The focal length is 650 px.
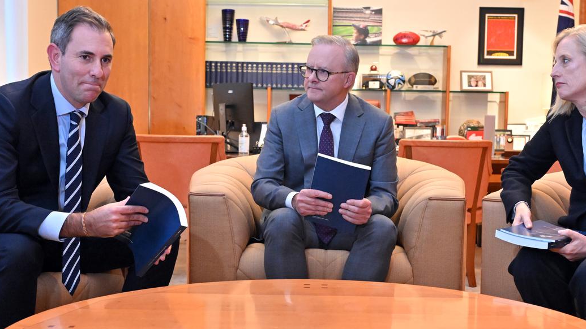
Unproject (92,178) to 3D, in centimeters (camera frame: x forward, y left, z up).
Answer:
(230, 69, -5)

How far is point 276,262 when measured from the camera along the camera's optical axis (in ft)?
7.86

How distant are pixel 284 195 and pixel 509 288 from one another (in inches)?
36.2

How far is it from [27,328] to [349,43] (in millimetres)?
1748

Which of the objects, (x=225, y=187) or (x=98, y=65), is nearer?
(x=98, y=65)

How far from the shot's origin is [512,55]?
6.23 meters

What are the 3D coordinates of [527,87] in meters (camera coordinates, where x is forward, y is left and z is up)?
(6.24, -2.26, 0.74)

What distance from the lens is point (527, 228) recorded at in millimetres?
2211

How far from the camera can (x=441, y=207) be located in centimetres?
250

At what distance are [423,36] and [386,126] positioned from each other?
12.5ft

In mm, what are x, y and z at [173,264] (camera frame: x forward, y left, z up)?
(2311, 419, -351)

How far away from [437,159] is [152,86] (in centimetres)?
296

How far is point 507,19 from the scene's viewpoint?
6220 millimetres

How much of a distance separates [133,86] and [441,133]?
2.75 metres

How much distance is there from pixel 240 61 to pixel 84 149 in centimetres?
416

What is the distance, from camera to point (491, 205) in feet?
8.10

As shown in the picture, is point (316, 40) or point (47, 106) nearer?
point (47, 106)

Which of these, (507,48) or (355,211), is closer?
(355,211)

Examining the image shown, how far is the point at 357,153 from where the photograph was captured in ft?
8.74

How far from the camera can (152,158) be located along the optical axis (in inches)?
153

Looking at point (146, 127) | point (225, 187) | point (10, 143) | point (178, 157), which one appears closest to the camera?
point (10, 143)

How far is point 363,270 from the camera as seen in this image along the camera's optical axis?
7.74 feet

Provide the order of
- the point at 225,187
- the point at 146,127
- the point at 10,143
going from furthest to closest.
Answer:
the point at 146,127, the point at 225,187, the point at 10,143
